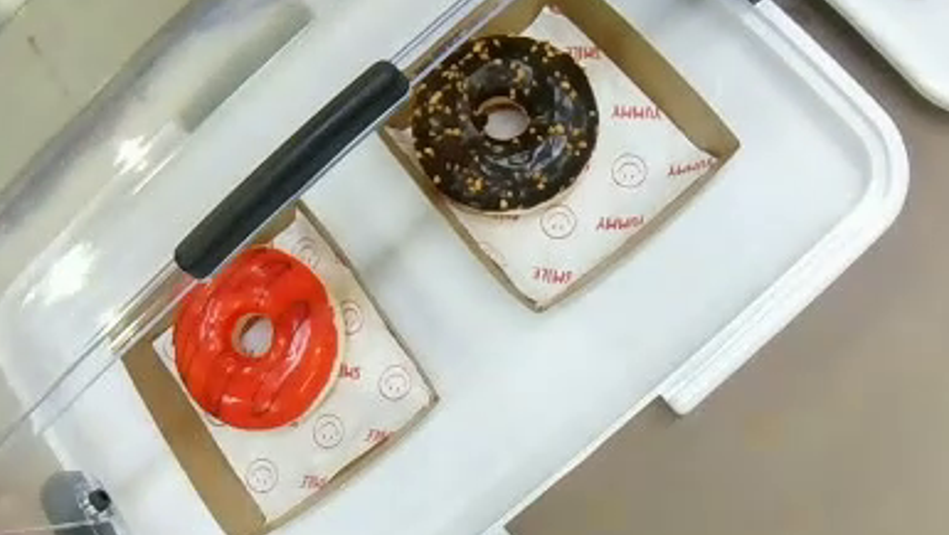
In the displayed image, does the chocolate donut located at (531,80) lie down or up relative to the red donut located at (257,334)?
Up.
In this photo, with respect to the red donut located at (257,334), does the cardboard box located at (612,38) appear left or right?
Right.
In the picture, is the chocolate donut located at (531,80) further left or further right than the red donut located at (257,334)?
Right.
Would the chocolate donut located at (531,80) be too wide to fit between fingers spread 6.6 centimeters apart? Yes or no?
Yes.
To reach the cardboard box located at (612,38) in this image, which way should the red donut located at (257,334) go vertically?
Up.
